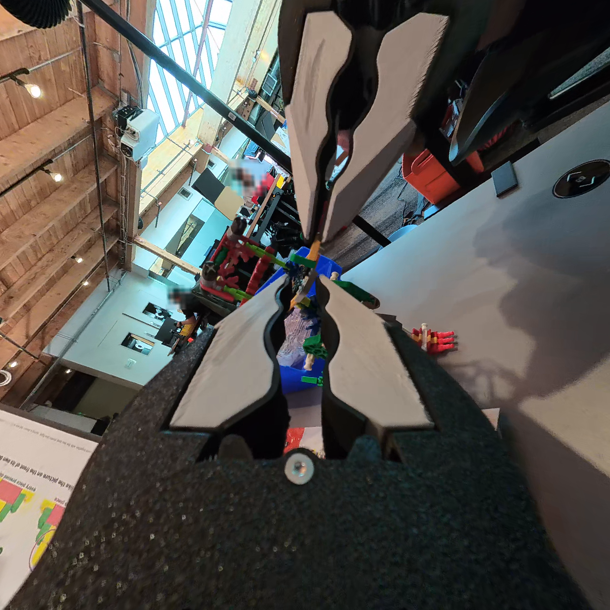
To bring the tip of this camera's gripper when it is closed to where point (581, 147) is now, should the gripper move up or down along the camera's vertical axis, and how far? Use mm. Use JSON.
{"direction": "up", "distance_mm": 122}

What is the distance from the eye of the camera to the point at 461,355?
222 millimetres

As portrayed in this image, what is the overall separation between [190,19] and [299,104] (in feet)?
24.54

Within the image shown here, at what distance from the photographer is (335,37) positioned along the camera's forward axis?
11.7 centimetres

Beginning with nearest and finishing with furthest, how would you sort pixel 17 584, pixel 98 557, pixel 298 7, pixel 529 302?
pixel 98 557, pixel 298 7, pixel 529 302, pixel 17 584

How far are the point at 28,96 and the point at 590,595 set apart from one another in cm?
491.7

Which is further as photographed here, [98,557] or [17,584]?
[17,584]

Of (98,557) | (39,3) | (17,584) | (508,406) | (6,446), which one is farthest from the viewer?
(39,3)

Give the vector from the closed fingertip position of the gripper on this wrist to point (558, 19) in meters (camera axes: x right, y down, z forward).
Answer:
(0.155, -0.159, 0.005)

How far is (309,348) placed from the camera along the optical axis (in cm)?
17.7

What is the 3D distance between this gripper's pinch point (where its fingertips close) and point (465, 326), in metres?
0.17

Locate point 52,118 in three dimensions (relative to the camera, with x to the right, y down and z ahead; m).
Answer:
(-3.174, -2.350, 3.222)

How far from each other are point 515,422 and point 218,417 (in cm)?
19.9

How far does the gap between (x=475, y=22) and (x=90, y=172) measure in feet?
20.28

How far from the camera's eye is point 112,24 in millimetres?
945

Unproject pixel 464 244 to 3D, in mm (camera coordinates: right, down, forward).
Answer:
(174, -66, 279)

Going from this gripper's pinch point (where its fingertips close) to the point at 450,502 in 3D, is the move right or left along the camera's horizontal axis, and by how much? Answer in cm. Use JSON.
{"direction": "right", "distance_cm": 2.6}

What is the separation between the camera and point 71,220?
4849mm

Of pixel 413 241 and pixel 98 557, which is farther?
pixel 413 241

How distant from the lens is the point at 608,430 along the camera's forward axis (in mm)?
136

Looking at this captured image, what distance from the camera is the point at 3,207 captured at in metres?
3.33

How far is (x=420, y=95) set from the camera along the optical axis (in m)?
0.11

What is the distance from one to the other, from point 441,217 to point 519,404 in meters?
0.24

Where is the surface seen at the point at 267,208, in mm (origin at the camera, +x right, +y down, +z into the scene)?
(-402, -1028, 2730)

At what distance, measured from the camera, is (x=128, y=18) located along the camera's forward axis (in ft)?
10.01

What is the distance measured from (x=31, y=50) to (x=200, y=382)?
182.65 inches

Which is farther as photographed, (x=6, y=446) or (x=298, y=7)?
(x=6, y=446)
